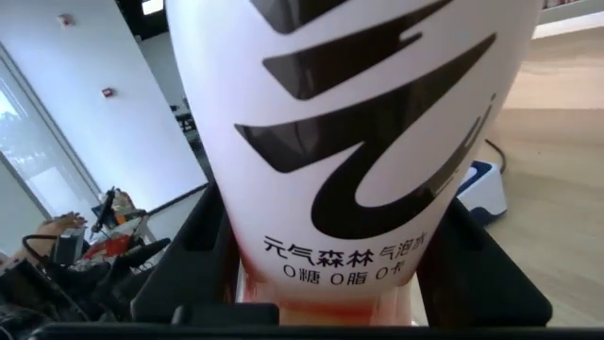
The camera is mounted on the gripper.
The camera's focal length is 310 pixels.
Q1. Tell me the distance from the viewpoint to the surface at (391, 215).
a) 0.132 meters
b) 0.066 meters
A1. b

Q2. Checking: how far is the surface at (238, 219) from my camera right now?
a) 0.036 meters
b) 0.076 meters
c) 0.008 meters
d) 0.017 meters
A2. b

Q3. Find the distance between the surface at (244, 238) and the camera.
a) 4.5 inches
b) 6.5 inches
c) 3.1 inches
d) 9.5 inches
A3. c

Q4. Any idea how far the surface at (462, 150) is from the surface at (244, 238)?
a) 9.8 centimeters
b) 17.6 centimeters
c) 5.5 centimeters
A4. c

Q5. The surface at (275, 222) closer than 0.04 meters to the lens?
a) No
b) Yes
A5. a

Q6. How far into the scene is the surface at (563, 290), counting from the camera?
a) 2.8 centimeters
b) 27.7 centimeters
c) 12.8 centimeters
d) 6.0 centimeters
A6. b

